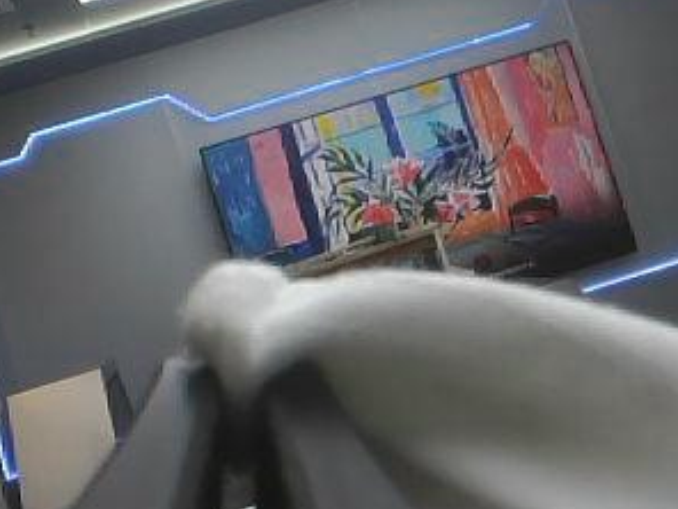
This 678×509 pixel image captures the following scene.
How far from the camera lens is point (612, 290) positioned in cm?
605.4

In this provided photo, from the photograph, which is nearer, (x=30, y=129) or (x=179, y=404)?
(x=179, y=404)

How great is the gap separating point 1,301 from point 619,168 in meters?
3.346

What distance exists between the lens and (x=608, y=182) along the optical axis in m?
6.134

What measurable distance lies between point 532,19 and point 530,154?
822mm

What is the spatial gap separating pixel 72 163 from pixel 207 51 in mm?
982

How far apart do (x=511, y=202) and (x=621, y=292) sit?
2.329 ft

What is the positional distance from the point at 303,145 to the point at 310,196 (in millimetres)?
277

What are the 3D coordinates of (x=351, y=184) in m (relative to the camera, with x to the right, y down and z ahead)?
(0.066, -0.366, 5.936)

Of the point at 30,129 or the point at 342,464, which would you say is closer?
the point at 342,464

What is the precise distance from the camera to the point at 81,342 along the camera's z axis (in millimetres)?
5767

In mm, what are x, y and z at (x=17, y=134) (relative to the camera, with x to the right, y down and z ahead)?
(-1754, -651, 6033)

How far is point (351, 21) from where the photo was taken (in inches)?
247.58

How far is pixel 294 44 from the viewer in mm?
6246

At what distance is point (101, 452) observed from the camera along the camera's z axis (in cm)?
507.2

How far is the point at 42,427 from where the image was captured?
16.648ft

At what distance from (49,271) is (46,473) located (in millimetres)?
1206

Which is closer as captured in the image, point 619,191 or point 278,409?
point 278,409

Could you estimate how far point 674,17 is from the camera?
6.469 meters

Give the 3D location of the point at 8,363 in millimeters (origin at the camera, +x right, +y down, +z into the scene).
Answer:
(-1687, 558, 5746)

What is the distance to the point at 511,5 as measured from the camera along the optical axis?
20.916 ft
